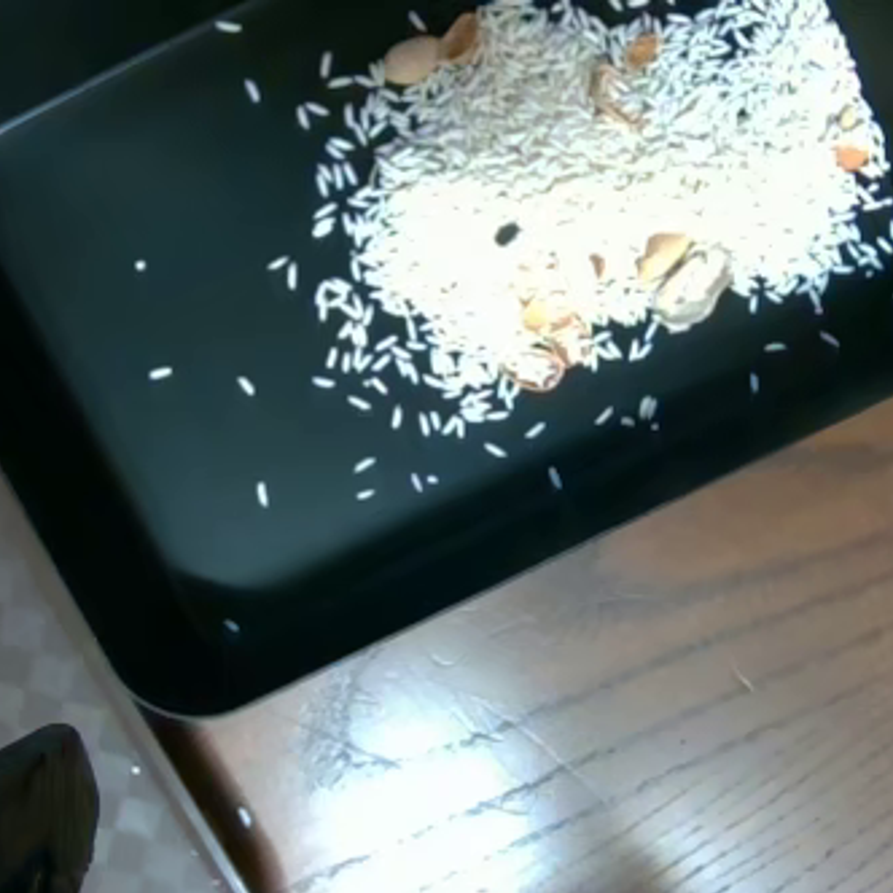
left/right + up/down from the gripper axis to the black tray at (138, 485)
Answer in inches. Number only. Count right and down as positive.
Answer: [-4.4, 1.6]
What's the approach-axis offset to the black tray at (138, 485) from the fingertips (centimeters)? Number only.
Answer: 16.7
